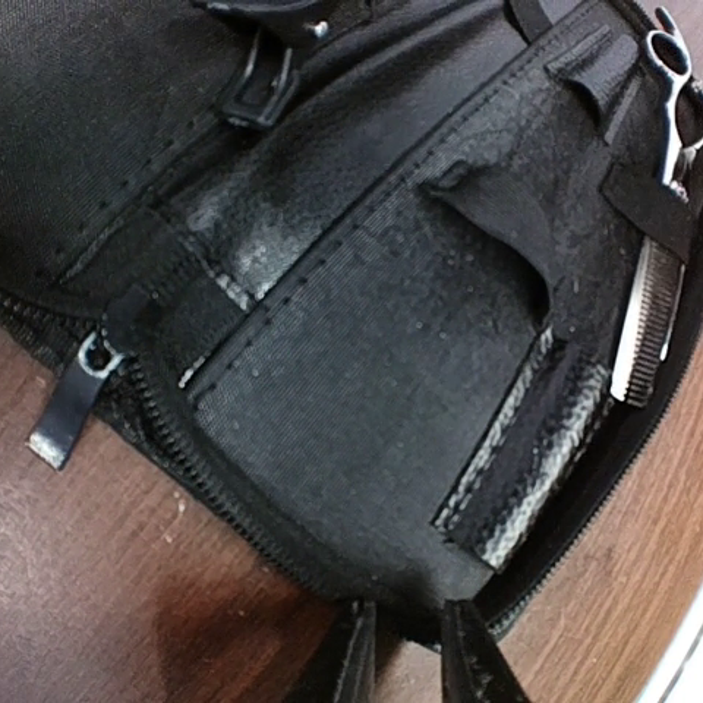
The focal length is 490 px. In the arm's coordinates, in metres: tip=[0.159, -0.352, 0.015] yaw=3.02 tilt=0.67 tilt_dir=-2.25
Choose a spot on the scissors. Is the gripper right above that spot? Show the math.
Scissors: pixel (668, 51)
Where the gripper would land: (399, 615)
Offset right in the picture ≈ 0.108 m
Offset up in the picture ≈ 0.186 m
Picture right, in the arm's axes = (cos(yaw), sin(yaw)) = (cos(3.02), sin(3.02)) = (-0.993, 0.121)
Picture up, in the arm's axes = (-sin(yaw), cos(yaw)) = (-0.121, -0.993)
Move = offset right × picture right + offset up × picture up = 0.108 × (-0.993, 0.121) + 0.186 × (-0.121, -0.993) = (-0.130, -0.172) m
New position = tip + move = (0.159, -0.352) + (-0.130, -0.172) = (0.029, -0.524) m
Distance to move = √((-0.130)² + (-0.172)²) = 0.216 m
Lined up (within 0.02 m)? 0.216 ≥ 0.02, so no
